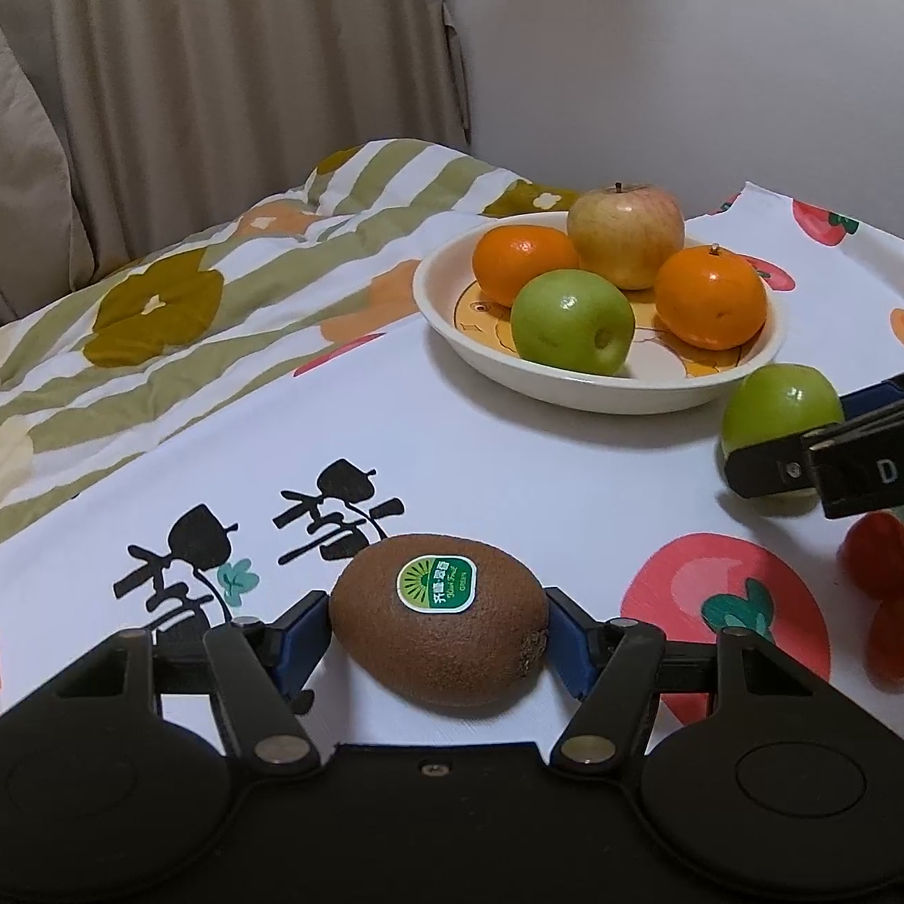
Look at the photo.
> Would the centre of the photo get closer to the cream plate located at x=656, y=352 if the cream plate located at x=656, y=352 were nudged slightly rightward?
(A) yes (B) no
(B)
> Which half of the picture would contain the part of the cream plate located at x=656, y=352, right or left, after a flip that keeps the top and bottom edges where they are?
(A) right (B) left
(B)
